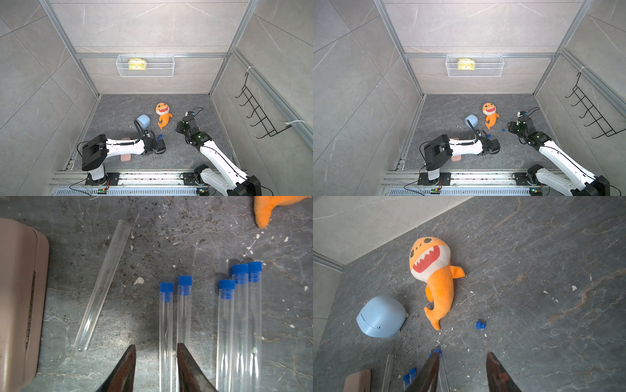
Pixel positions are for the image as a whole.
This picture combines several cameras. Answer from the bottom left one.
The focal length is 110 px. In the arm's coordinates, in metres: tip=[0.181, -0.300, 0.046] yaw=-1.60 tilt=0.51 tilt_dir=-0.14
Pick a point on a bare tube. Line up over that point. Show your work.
Bare tube: at (103, 284)
Spot straight below the gripper: (154, 335)
Offset right in the picture ≈ -0.061 m
Offset up in the picture ≈ 0.058 m
Picture right, in the arm's axes = (cos(yaw), sin(yaw)) = (cos(-1.60), sin(-1.60)) = (-0.029, -1.000)
Picture up, in the arm's axes = (-sin(yaw), cos(yaw)) = (1.000, -0.029)
Move = offset right × picture right + offset up × picture up = -0.061 × (-0.029, -1.000) + 0.058 × (1.000, -0.029) = (0.060, 0.059) m
New position = tip + move = (0.181, -0.300) + (0.060, 0.059) = (0.241, -0.241) m
Distance to move = √(0.060² + 0.059²) = 0.084 m
Lined up before the move (within 0.02 m)? 0.084 ≥ 0.02, so no
